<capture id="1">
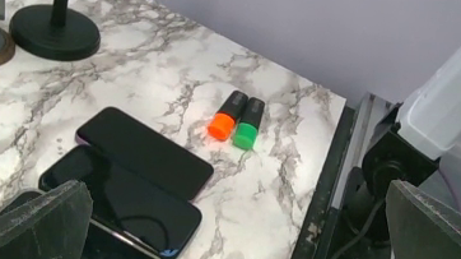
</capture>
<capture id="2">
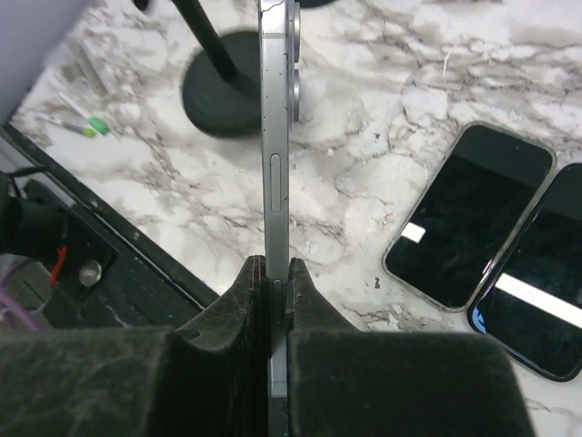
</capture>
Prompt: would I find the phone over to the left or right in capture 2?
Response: Right

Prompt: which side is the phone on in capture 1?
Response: Left

